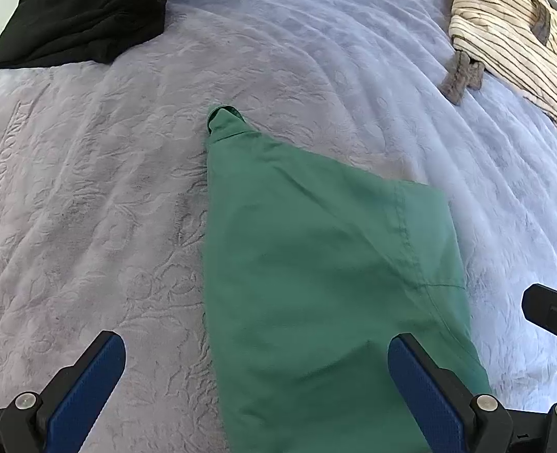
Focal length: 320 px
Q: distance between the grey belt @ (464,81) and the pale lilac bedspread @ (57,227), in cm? roughly 69.3 cm
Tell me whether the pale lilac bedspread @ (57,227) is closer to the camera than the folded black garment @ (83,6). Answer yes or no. yes
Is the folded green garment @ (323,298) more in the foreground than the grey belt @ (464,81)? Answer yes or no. yes
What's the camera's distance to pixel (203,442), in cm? roughly 24.7 cm
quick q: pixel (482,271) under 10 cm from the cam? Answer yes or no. no
